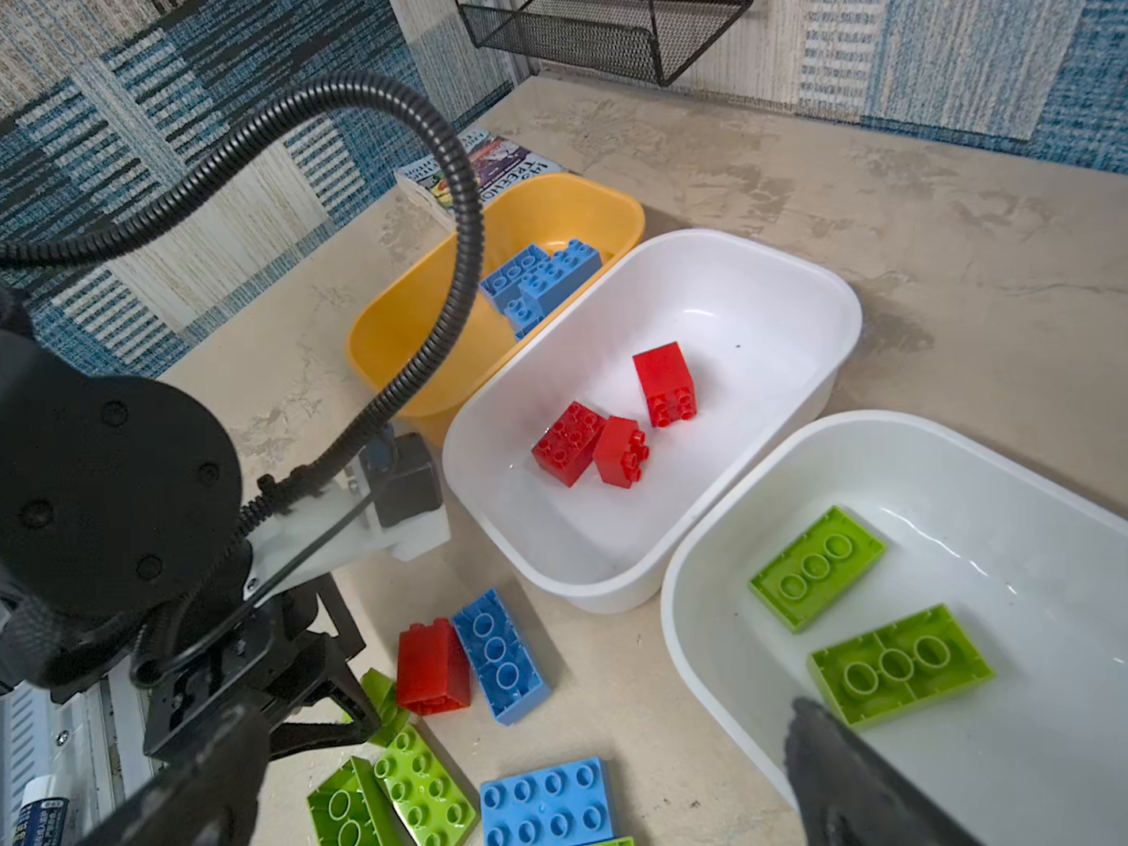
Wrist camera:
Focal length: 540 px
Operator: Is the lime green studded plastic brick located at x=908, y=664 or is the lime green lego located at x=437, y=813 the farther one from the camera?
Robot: the lime green lego
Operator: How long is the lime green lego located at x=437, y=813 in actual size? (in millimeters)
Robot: roughly 62 mm
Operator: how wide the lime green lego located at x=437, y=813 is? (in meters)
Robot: roughly 0.035 m
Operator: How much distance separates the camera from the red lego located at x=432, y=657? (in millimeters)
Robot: roughly 306 mm
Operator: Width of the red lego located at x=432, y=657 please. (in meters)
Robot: roughly 0.041 m
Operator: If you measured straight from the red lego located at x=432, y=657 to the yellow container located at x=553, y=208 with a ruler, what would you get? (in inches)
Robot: roughly 14.8 in
